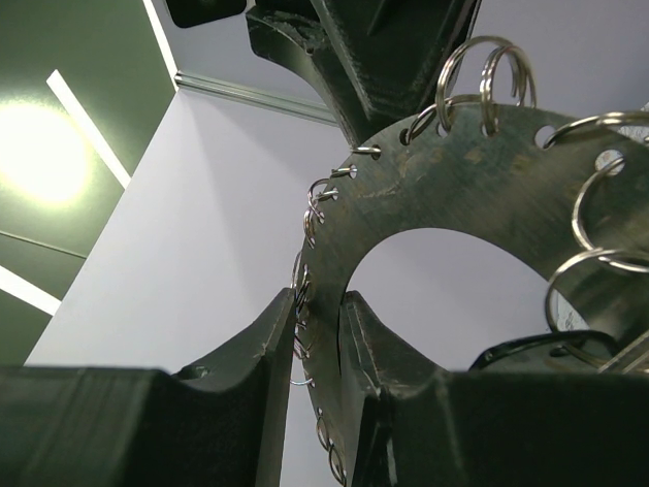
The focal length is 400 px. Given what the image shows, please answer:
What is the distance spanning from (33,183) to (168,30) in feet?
6.04

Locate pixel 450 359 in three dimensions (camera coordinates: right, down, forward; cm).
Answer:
(23.4, 21.6, 74.0)

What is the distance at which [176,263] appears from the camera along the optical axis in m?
0.79

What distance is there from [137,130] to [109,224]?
70.78 inches

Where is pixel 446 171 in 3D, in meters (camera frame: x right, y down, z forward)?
(0.032, -0.019, 0.107)

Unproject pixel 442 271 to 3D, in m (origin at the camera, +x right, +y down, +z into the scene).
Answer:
(0.239, 0.058, 0.814)

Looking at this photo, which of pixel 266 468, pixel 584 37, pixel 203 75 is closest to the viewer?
pixel 266 468

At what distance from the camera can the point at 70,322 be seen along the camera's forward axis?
73.5 cm

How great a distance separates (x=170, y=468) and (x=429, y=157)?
0.10m

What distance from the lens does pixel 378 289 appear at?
2.592ft

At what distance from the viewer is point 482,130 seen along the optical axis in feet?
0.33

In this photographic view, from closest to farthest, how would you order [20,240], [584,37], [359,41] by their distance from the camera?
[359,41] < [584,37] < [20,240]

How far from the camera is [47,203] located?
2.23 meters

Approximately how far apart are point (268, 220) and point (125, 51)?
7.112 feet

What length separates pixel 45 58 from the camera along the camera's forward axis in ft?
7.46

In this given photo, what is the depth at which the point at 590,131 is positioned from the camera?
3.57 inches

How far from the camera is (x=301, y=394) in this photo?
70.0cm

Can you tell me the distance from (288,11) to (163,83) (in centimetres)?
258.7

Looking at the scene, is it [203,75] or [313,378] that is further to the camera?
[203,75]

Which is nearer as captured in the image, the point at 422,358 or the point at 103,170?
the point at 422,358

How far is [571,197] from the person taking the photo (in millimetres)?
93

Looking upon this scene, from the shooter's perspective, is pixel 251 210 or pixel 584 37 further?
pixel 251 210

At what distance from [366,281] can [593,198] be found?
2.330 ft
